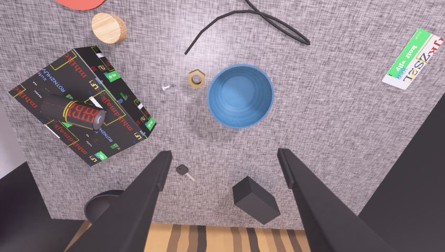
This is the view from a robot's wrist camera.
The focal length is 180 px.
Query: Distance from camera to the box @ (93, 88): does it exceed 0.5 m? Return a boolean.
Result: False
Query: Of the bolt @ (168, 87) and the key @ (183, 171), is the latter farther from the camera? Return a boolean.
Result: True
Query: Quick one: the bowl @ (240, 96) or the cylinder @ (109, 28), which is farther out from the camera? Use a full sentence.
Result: In this photo, of the cylinder @ (109, 28) and the bowl @ (240, 96), the more distant one is the bowl.
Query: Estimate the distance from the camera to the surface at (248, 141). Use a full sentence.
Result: The camera sees the surface at (248, 141) at a depth of 0.364 m.
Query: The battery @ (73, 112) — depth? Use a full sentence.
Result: In this image, the depth of the battery @ (73, 112) is roughly 0.234 m.
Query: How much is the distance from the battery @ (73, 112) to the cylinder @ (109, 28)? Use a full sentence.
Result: Taking depth into account, the battery @ (73, 112) and the cylinder @ (109, 28) are 0.120 m apart.
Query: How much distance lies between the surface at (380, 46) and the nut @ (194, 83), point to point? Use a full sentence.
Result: The nut @ (194, 83) lies at a distance from the surface at (380, 46) of about 0.305 m.
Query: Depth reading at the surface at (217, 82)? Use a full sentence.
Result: The range from the camera to the surface at (217, 82) is 0.289 m.
